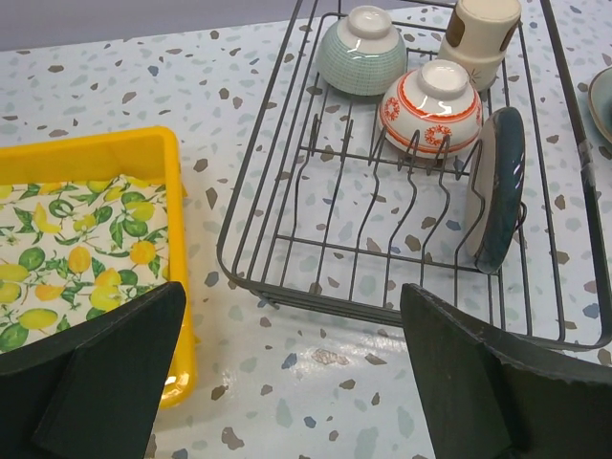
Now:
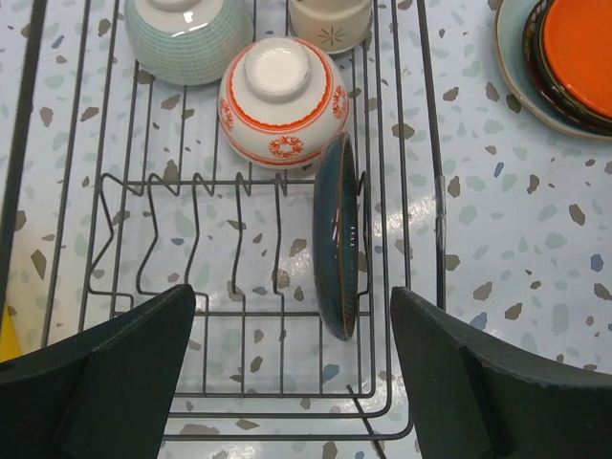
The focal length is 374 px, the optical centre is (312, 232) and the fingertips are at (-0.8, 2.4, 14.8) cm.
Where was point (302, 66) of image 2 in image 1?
[462, 78]
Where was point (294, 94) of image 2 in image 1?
[455, 93]
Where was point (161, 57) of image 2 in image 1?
[346, 68]
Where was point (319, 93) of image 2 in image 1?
[470, 100]
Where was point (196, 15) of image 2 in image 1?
[380, 45]
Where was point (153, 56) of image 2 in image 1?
[340, 67]
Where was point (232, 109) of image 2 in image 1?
[401, 102]
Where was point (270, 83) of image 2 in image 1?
[438, 84]
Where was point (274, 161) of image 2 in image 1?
[424, 147]
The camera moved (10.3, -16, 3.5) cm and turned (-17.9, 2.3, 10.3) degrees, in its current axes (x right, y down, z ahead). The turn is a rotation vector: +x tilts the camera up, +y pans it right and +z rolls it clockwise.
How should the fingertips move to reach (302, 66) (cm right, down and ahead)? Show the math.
In image 1: (462, 78)
Lens distortion: small
Corrected for the turn = (462, 78) rotated by (17.9, -2.3, -10.3) degrees = (428, -111)
Shift in y = -111 - 66 = -177 px
Pixels from centre = -111 - 232 = -343 px
Depth = (focal length * move down - pixels from centre * move ahead) / shift = (374 * (-16) - (-343) * 3.5) / (-177) = (-5984 - (-1200.5)) / (-177) = -4783.5 / (-177) = 27.0 cm
Right of the camera = (x - centre x) * depth / focal length = (302 - 312) * 27.0 / 374 = -0.7 cm
Down from the camera = (y - centre y) * depth / focal length = (66 - 232) * 27.0 / 374 = -12.0 cm
Offset = (right, down, depth) - fingertips = (-0.7, -12.0, 27.0) - (-0.8, 2.4, 14.8) = (0.1, -14.4, 12.2) cm
Between the fingers? no
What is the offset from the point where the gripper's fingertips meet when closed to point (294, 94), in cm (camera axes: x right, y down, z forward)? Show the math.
In image 1: (455, 93)
Lens distortion: small
Corrected for the turn = (455, 93) rotated by (17.9, -2.3, -10.3) degrees = (421, -88)
Shift in y = -88 - 94 = -182 px
Pixels from centre = -88 - 232 = -320 px
Depth = (focal length * move down - pixels from centre * move ahead) / shift = (374 * (-16) - (-320) * 3.5) / (-182) = (-5984 - (-1120)) / (-182) = -4864 / (-182) = 26.7 cm
Right of the camera = (x - centre x) * depth / focal length = (294 - 312) * 26.7 / 374 = -1.3 cm
Down from the camera = (y - centre y) * depth / focal length = (94 - 232) * 26.7 / 374 = -9.9 cm
Offset = (right, down, depth) - fingertips = (-1.3, -9.9, 26.7) - (-0.8, 2.4, 14.8) = (-0.5, -12.3, 11.9) cm
Between the fingers? no
